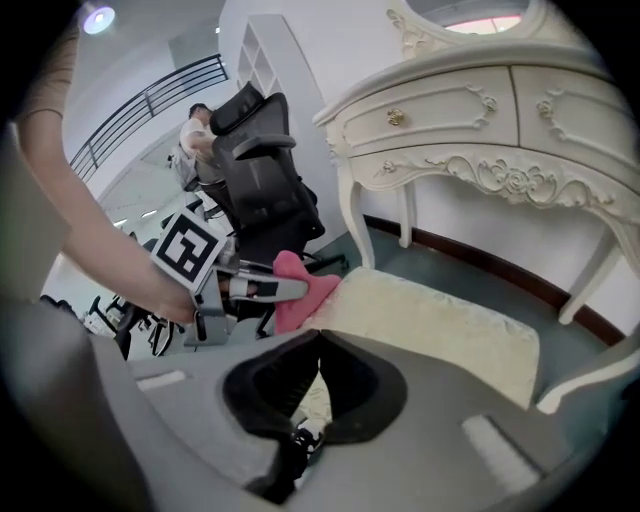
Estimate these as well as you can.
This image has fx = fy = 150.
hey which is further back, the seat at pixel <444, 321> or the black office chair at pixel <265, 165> The black office chair
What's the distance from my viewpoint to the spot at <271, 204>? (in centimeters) Around 71.6 cm
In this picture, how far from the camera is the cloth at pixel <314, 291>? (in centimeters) Around 22.1 cm
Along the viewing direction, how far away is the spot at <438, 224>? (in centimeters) Around 68.8 cm
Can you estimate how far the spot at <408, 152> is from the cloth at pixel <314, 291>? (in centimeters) Around 32.3 cm
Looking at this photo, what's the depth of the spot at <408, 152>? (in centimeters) Around 24.7 cm
